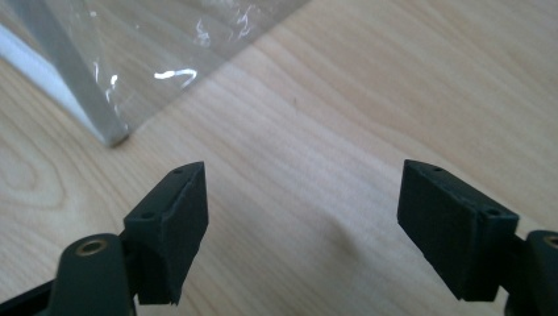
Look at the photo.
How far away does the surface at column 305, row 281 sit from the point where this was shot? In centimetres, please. 11.2 centimetres
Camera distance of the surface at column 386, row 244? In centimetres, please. 12.3 centimetres
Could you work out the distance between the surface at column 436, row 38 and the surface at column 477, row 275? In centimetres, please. 16.6 centimetres
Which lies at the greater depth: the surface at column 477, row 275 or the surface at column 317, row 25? the surface at column 317, row 25
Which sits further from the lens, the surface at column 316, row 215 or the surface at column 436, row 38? the surface at column 436, row 38
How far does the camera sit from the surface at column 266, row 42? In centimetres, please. 16.1 centimetres
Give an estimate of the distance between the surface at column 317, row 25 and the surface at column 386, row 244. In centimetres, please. 13.0 centimetres
